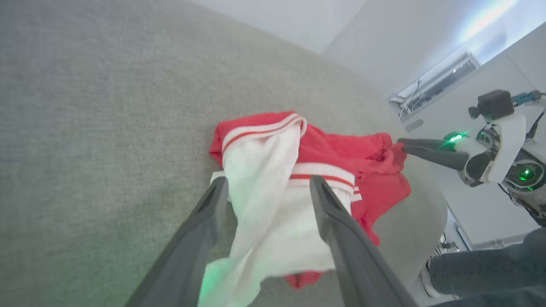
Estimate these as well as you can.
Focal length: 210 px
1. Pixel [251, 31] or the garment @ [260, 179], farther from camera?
Pixel [251, 31]
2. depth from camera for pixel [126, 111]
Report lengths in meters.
0.145 meters
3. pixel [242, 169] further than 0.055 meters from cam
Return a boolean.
True
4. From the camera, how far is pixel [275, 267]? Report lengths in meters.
0.122 meters
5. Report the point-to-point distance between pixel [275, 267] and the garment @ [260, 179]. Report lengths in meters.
0.053 meters
